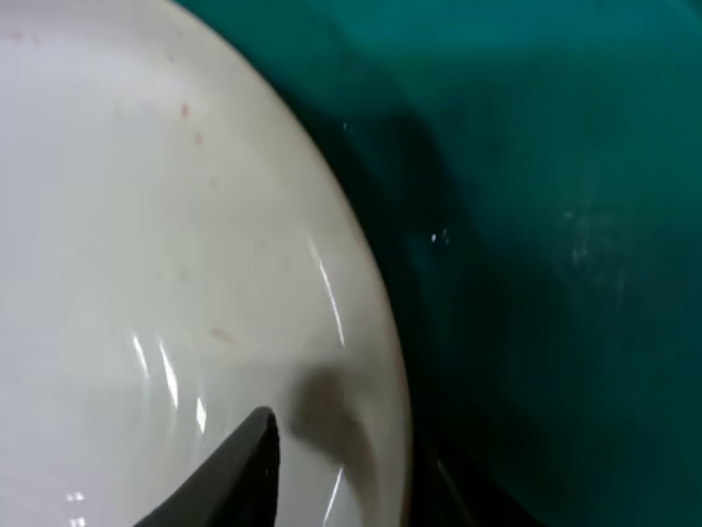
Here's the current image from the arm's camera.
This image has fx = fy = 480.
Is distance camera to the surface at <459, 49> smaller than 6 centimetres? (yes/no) no
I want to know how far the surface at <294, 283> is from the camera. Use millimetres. approx. 89 millimetres
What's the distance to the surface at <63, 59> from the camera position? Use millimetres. approx. 94 millimetres
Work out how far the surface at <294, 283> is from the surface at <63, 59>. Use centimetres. approx. 6.6 centimetres
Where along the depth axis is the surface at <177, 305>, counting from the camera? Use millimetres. approx. 98 millimetres
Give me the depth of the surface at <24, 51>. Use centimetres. approx. 9.6 centimetres
